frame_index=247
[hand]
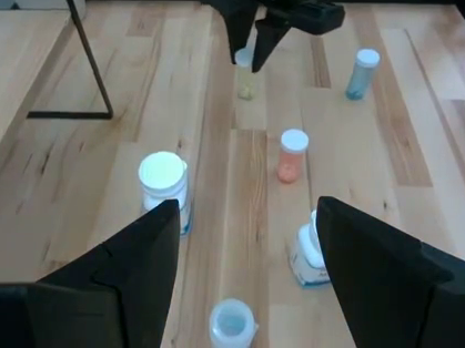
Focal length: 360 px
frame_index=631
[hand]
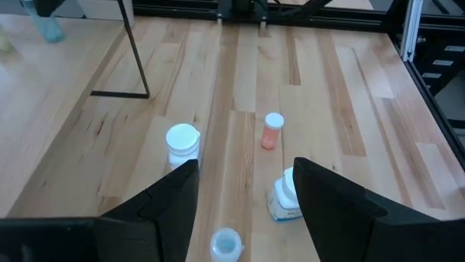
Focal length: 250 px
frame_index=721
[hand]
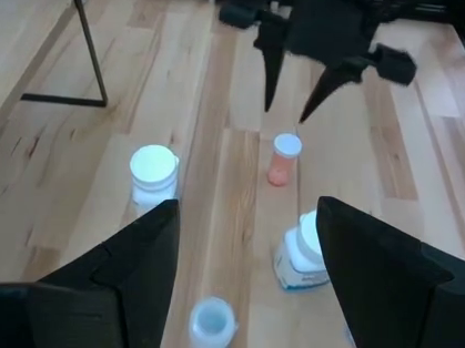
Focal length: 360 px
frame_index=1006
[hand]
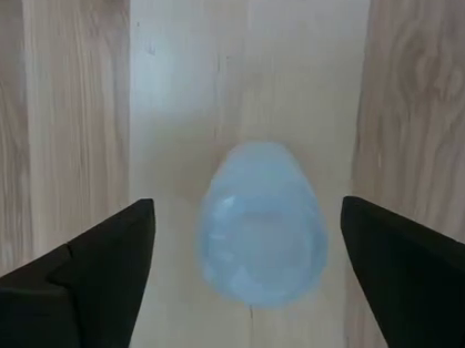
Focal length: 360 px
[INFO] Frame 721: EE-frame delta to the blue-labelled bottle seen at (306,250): right by 5.8cm; down by 10.5cm; forward by 13.0cm
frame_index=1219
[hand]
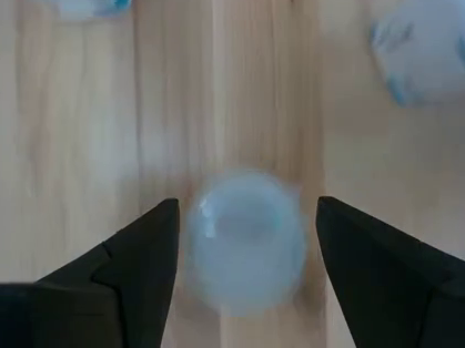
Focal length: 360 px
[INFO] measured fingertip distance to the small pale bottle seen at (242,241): 3.9cm
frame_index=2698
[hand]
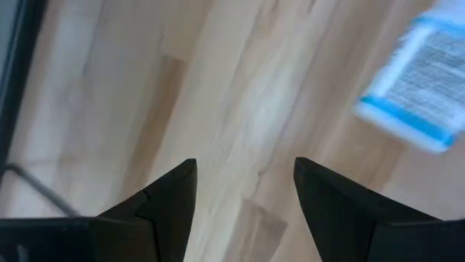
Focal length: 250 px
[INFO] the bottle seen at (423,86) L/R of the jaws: right
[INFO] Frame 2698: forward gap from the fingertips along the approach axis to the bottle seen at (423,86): 2.7cm
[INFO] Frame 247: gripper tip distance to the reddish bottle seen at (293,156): 25.2cm
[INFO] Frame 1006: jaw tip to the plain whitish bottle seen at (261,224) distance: 1.9cm
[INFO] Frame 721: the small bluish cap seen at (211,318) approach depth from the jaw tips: 9.9cm
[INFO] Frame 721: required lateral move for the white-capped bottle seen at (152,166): left
